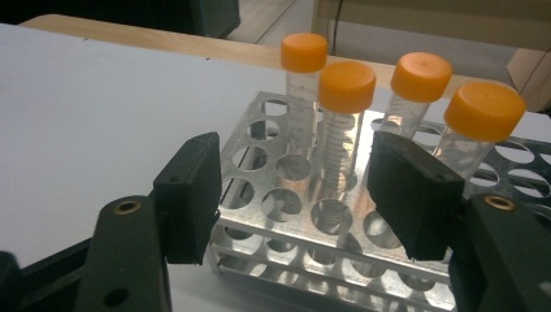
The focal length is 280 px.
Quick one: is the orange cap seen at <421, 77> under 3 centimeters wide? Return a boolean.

True

